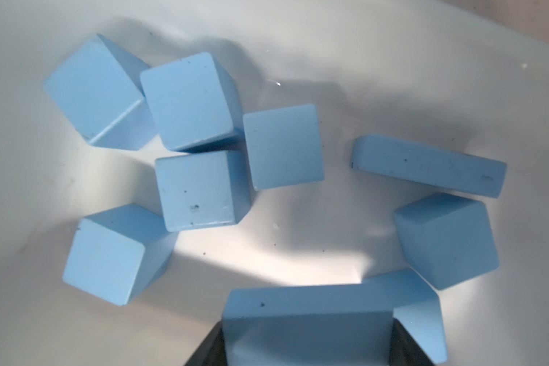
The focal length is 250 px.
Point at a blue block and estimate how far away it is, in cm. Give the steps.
Pixel: (93, 85)
Endpoints: (75, 128), (147, 65)
Size in the image = √((147 − 75)² + (128 − 65)²) = 96 px
Physical size ≈ 3.9 cm
Depth = focal length × physical size ÷ size in the image = 250 × 3.9 ÷ 96 = 10.2 cm
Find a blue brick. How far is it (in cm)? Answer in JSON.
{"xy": [190, 91], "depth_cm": 9.7}
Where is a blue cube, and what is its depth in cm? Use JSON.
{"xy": [122, 244], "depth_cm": 10.5}
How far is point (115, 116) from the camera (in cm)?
9.8
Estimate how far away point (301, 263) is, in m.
0.14
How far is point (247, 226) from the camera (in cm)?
13.3
